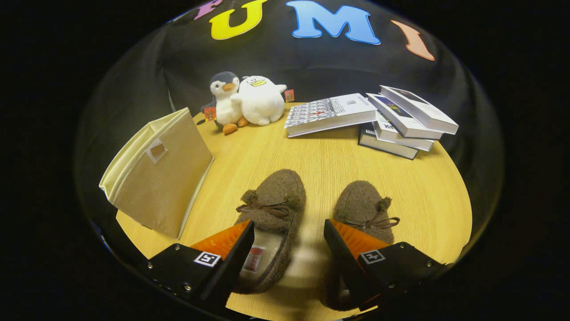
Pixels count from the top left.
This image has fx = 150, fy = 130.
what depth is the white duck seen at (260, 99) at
15.3 in
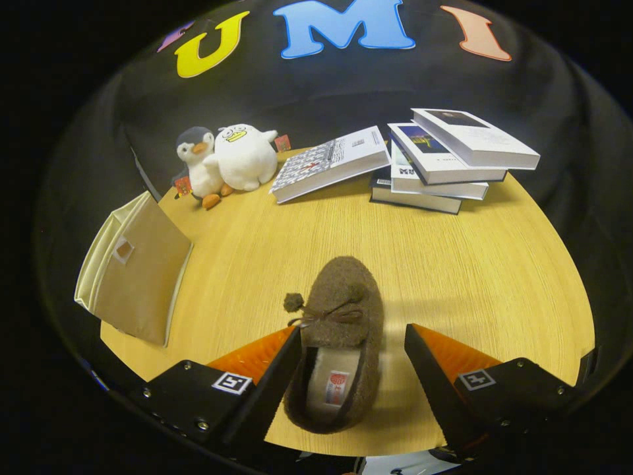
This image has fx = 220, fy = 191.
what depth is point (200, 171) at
18.3 in
